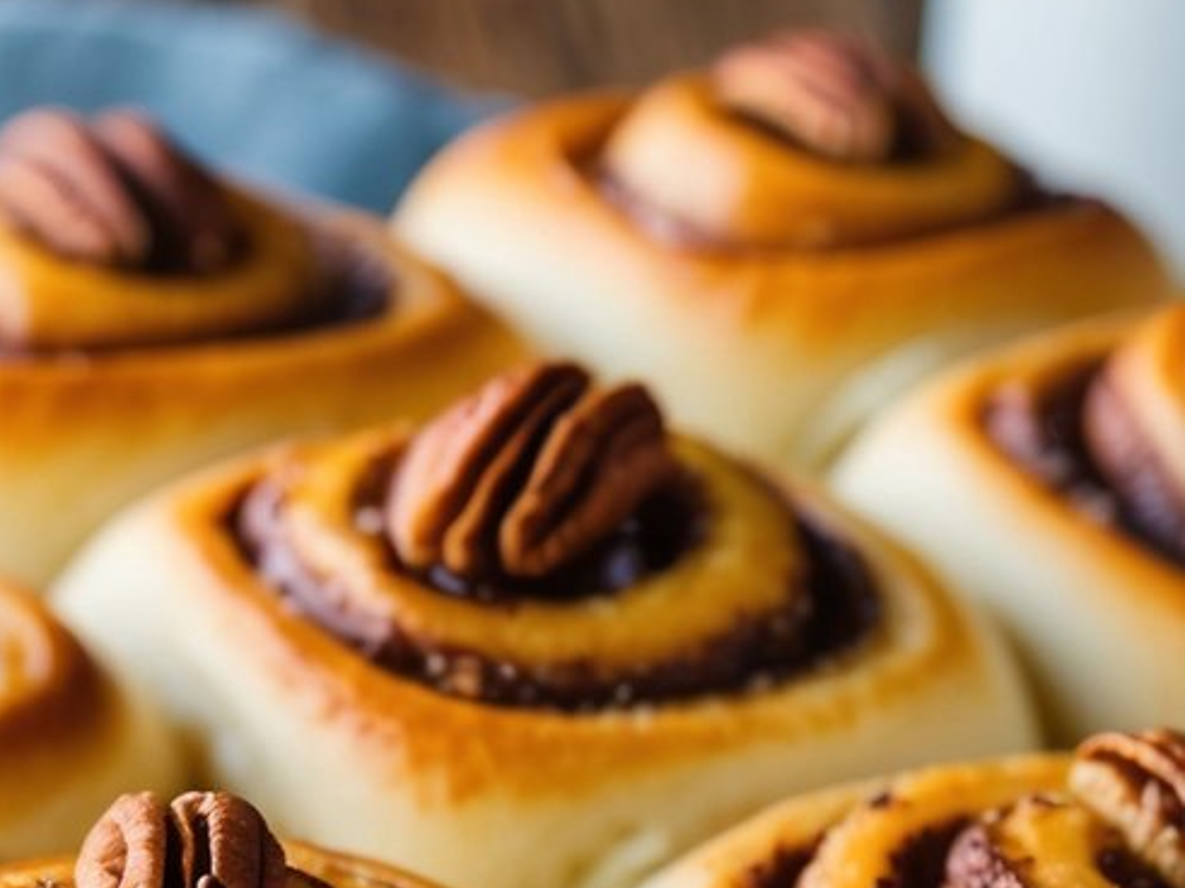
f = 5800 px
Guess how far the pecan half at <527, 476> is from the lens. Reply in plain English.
In this image, the depth of the pecan half at <527, 476> is roughly 473 mm.
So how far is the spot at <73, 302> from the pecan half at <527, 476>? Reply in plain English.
A straight line from the spot at <73, 302> to the pecan half at <527, 476> would be 70 mm long.
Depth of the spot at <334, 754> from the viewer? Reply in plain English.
The spot at <334, 754> has a depth from the camera of 464 mm.
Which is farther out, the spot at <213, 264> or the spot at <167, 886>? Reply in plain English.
For the spot at <213, 264> versus the spot at <167, 886>, the deeper object is the spot at <213, 264>.
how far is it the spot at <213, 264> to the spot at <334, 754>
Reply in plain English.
distance from the spot at <213, 264> to the spot at <334, 754> is roughly 90 mm
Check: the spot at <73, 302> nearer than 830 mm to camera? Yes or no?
yes
